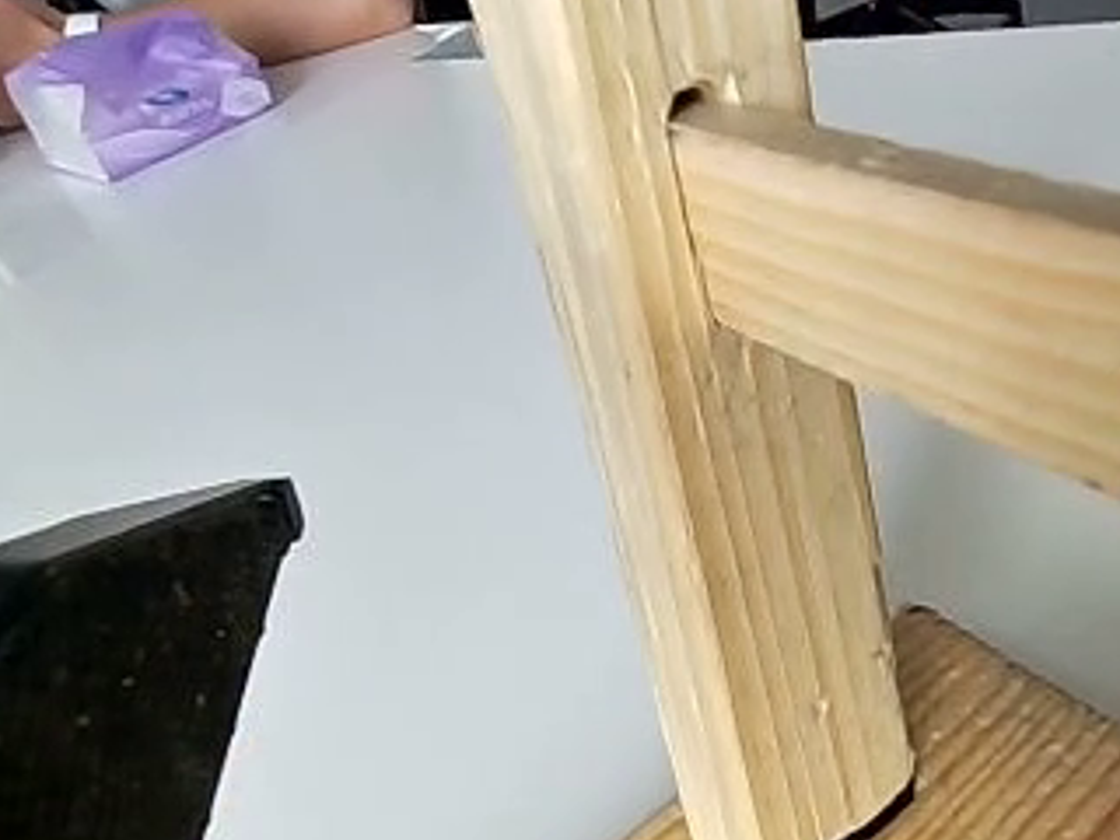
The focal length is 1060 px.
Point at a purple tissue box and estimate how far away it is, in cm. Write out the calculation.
Position in the image: (145, 89)
Edges: (37, 137), (233, 44)
Size in pixels = sqrt((233 - 37)**2 + (137 - 44)**2) = 217 px
Actual size ~ 12.8 cm
Distance from the camera = focal length * actual size / size in pixels = 1060 * 12.8 / 217 = 62.5 cm
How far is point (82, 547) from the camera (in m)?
0.070
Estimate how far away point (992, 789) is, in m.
0.184
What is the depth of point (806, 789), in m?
0.170
